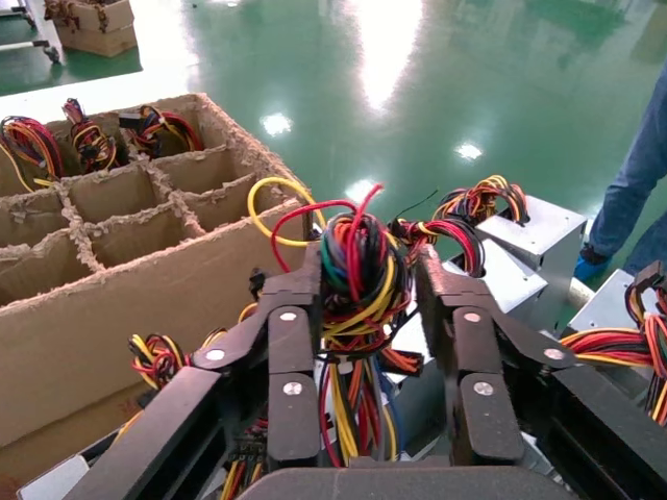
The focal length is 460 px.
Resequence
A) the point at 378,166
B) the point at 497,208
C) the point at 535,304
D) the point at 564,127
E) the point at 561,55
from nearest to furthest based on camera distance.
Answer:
the point at 535,304, the point at 497,208, the point at 378,166, the point at 564,127, the point at 561,55

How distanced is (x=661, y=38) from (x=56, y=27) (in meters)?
4.871

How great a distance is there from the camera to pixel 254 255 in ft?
1.390

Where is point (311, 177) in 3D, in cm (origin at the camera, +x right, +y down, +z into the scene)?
(-11.0, -35.8, 225.5)

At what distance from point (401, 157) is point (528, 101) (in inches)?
47.65

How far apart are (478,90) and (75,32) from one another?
102.87 inches

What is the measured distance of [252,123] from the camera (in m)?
2.551

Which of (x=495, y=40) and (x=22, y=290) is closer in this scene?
(x=22, y=290)

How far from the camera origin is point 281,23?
357.4 cm

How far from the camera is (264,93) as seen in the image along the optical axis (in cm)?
279.5

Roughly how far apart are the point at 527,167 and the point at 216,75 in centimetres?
196.8

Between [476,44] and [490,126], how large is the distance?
127.8cm

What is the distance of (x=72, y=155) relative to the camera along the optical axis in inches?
20.49

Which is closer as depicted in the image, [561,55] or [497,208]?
[497,208]

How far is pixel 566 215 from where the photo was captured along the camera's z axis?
406mm

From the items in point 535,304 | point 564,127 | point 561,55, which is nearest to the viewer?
point 535,304

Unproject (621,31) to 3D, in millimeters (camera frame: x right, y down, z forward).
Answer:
(2630, -1994, 4086)

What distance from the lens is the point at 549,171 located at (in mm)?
2452

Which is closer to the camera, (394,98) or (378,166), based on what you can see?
(378,166)

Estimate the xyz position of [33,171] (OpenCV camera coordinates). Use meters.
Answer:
(-0.332, -0.087, 0.506)

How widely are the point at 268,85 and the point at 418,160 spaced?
1108mm

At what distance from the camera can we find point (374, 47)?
3415 millimetres

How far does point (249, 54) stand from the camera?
10.300 feet
